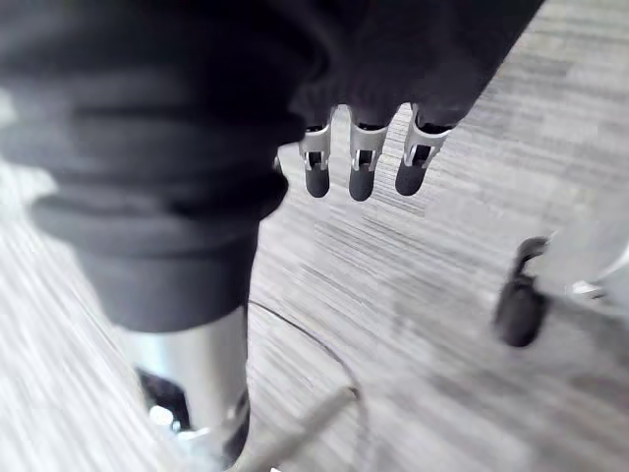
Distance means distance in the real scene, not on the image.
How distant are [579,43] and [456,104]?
2.166ft

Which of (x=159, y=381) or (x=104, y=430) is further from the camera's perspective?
(x=104, y=430)

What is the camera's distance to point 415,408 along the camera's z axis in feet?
1.765

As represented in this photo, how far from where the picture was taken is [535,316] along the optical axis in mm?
477

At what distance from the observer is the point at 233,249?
77 millimetres

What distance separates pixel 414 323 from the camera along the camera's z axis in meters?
0.563

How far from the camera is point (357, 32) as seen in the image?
64mm

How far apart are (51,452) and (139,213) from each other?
1.591 metres

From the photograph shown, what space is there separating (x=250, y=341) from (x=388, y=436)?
36.2cm

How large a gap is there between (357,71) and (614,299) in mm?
301

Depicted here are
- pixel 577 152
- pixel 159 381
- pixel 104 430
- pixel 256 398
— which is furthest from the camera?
pixel 104 430

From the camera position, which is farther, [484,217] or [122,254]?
[484,217]

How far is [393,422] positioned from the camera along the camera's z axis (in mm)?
550

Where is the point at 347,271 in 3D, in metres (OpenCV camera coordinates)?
(0.088, 0.054, 0.639)

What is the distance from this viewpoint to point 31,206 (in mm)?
68

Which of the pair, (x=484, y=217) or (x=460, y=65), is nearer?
(x=460, y=65)

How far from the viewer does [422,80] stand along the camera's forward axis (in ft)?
0.265

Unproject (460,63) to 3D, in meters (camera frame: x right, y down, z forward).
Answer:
(0.040, -0.047, 0.077)

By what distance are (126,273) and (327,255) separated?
599mm

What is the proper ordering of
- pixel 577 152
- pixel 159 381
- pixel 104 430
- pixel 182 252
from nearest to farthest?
pixel 182 252 < pixel 159 381 < pixel 577 152 < pixel 104 430

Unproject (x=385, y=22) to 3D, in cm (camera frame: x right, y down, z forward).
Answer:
(1.7, -4.8, 6.3)

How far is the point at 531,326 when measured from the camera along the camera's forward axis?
479 millimetres

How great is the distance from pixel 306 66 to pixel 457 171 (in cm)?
58.5
